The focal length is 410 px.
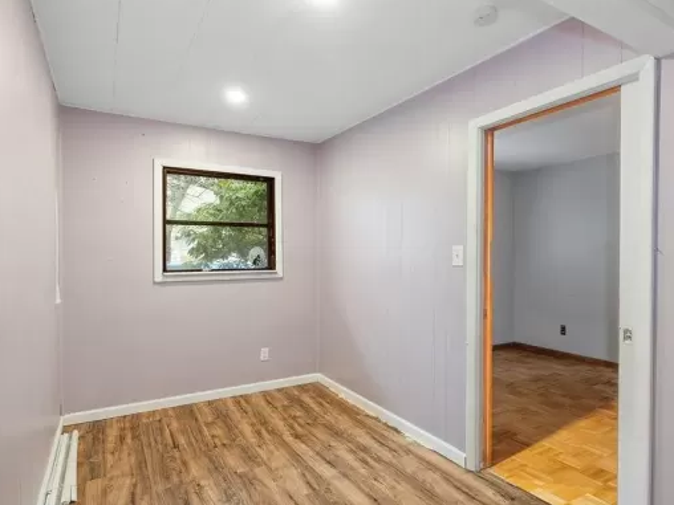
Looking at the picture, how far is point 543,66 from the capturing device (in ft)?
6.72

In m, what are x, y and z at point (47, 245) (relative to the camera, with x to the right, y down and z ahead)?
(-1.53, -0.03, 2.22)

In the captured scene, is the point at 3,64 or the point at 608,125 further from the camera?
the point at 608,125

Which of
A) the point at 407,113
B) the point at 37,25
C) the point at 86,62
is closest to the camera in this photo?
the point at 37,25

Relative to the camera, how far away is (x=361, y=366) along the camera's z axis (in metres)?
3.42

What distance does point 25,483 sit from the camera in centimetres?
166

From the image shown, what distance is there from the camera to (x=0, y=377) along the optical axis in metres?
1.29

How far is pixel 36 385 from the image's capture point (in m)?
1.92

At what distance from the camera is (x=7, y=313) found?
1.38 m

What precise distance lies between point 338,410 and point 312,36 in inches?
106

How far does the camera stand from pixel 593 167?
192 inches

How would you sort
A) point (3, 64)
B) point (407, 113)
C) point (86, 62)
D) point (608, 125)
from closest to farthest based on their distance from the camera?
point (3, 64) < point (86, 62) < point (407, 113) < point (608, 125)

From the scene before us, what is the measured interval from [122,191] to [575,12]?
314 cm

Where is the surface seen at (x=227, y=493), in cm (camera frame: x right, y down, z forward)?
(-58, 128, 217)

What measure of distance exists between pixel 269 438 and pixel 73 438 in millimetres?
1320

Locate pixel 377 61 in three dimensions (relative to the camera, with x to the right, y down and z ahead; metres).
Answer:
(0.23, -1.09, 2.38)

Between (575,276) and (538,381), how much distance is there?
5.36ft

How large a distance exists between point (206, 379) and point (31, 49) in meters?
2.61

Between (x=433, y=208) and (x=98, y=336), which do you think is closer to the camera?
(x=433, y=208)

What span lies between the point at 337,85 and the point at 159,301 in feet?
7.21

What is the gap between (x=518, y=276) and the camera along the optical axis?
5.72 m

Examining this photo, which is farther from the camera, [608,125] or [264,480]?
[608,125]

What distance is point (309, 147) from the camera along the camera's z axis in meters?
4.09
